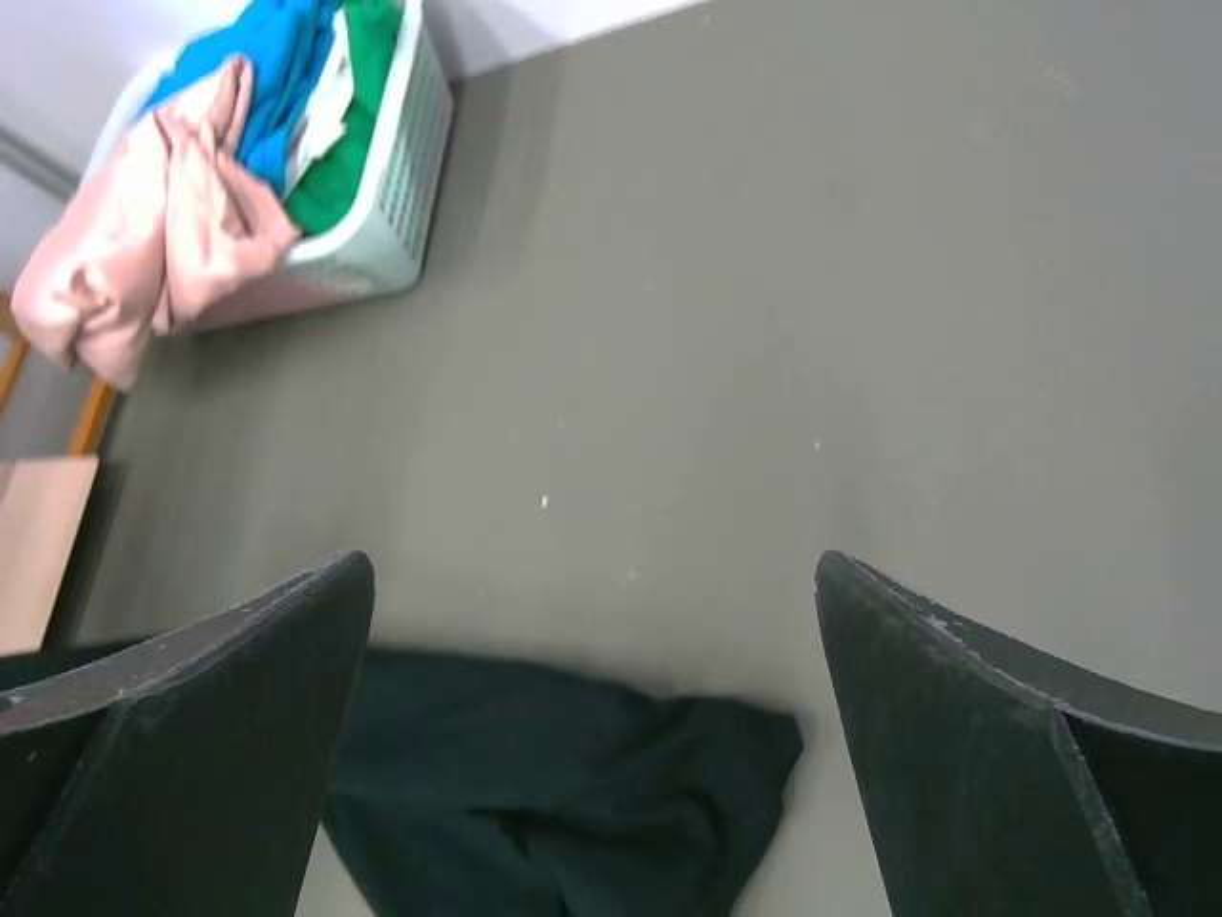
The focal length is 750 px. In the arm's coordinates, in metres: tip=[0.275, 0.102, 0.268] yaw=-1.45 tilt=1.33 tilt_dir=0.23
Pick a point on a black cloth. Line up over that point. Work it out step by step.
Black cloth: at (503, 788)
Spot straight below the gripper: (811, 709)
Offset right in the picture ≈ -0.151 m
Offset up in the picture ≈ -0.034 m
Picture right, in the arm's axes = (cos(yaw), sin(yaw)) = (cos(-1.45), sin(-1.45)) = (0.121, -0.993)
Picture up, in the arm's axes = (-sin(yaw), cos(yaw)) = (0.993, 0.121)
Move = offset right × picture right + offset up × picture up = -0.151 × (0.121, -0.993) + (-0.034) × (0.993, 0.121) = (-0.052, 0.146) m
Target = tip + move = (0.275, 0.102) + (-0.052, 0.146) = (0.223, 0.248) m
Distance to move = √((-0.052)² + 0.146²) = 0.155 m
Lined up already (within 0.02 m)? 0.155 ≥ 0.02, so no
